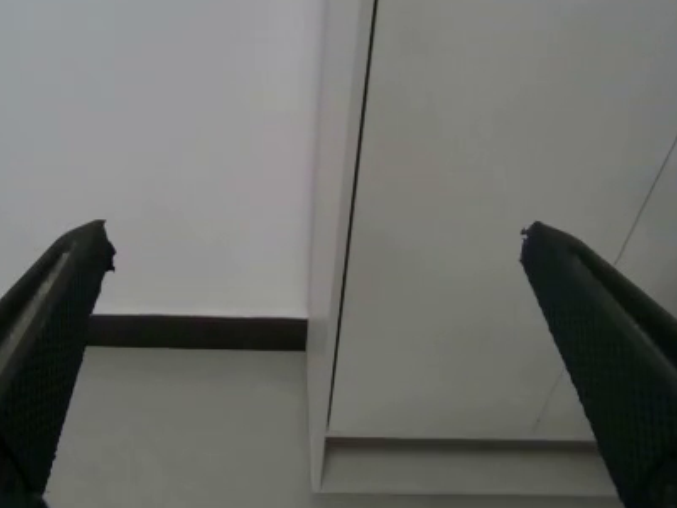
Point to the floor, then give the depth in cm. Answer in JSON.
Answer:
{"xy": [193, 439], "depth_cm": 71.8}

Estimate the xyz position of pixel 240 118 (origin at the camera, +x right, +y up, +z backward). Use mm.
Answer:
(-117, 159, -636)

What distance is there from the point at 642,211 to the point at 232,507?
54.7 centimetres

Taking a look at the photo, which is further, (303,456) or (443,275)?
(303,456)

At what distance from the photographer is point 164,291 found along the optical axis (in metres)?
0.756

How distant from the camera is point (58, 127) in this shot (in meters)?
0.616

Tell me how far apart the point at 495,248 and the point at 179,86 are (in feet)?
1.269

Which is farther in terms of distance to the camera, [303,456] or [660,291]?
[303,456]

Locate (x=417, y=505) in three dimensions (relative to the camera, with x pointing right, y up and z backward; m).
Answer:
(0.098, -0.319, -0.704)

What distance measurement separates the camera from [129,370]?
0.775 metres

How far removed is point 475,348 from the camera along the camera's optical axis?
545 mm

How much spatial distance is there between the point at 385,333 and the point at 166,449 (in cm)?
37.8

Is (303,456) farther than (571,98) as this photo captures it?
Yes

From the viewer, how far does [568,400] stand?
0.627 metres

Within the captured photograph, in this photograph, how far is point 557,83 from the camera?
15.33 inches

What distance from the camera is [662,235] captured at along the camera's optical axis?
47.5cm

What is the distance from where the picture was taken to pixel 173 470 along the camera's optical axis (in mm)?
685

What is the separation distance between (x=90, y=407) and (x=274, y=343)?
277 millimetres
